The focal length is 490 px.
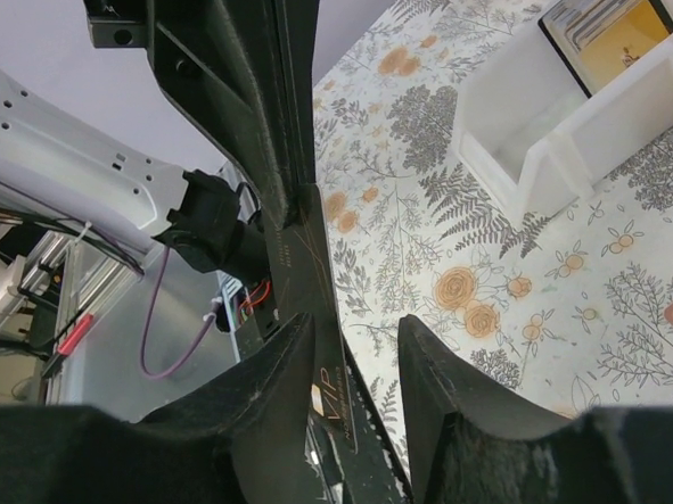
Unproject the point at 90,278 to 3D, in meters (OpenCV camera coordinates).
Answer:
(-0.504, 0.054, 1.028)

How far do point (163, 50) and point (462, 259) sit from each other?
0.309m

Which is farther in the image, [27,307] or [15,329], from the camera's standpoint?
[15,329]

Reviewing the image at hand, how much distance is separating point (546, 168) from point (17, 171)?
70.7 centimetres

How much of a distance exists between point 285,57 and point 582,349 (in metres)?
0.279

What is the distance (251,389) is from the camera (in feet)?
0.279

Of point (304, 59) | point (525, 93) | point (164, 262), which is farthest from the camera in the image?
point (164, 262)

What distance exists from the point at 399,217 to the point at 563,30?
219mm

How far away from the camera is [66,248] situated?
1.261m

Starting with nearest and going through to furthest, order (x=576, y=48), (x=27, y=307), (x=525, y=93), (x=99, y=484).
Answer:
(x=99, y=484), (x=576, y=48), (x=525, y=93), (x=27, y=307)

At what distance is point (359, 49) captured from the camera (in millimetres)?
717

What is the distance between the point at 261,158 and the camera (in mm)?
160

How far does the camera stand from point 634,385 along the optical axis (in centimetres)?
29.0

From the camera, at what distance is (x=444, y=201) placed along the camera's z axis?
46.8 cm

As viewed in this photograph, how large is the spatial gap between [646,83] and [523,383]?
0.213 meters

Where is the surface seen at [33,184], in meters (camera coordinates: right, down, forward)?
(-0.440, -0.098, 0.733)

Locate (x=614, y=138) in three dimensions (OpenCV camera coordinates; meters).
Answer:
(0.194, -0.079, 0.334)

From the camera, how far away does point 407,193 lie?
1.667ft

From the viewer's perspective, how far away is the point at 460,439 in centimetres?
5.6

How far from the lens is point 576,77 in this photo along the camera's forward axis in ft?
1.226

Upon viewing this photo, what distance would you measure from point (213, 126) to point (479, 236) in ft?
0.982

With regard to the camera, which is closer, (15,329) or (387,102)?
(387,102)

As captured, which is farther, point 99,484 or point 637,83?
point 637,83
